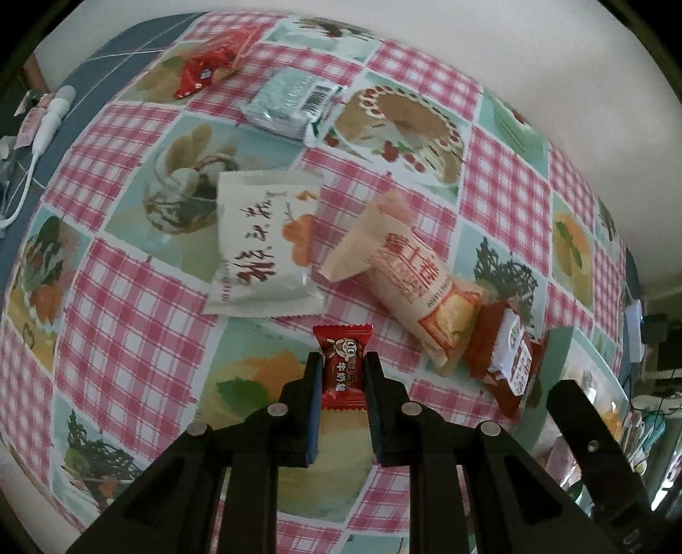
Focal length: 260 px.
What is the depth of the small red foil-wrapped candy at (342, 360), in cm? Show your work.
True size ~ 4.0 cm
Endpoints: (342, 324), (344, 411)
Size in the image = sqrt((344 - 342)**2 + (411 - 324)**2) = 87 px
Distance from the camera = focal length * true size / size in the image = 260 * 4.0 / 87 = 12.0 cm
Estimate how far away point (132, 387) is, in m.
0.115
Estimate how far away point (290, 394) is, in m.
0.085
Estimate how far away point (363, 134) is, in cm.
17.5
